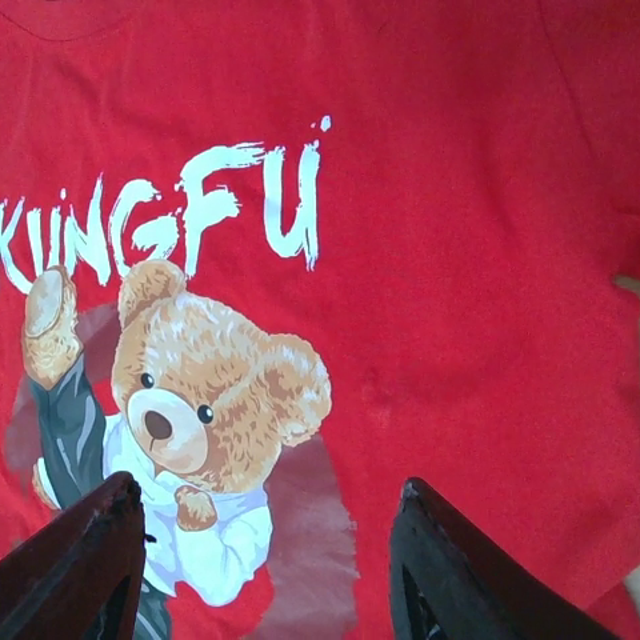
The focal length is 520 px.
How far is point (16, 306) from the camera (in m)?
0.334
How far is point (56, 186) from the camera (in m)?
0.306
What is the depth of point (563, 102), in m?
0.160
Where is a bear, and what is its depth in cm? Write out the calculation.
Location: (214, 392)
Edges: (170, 261), (189, 585)
Span in the image = √((189 - 170)² + (585 - 261)²) = 325 px
Actual span ≈ 17.0 cm
Depth = focal length × actual span / span in the image = 520 × 17.0 / 325 = 27.2 cm
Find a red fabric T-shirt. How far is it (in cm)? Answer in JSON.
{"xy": [398, 199], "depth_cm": 19.9}
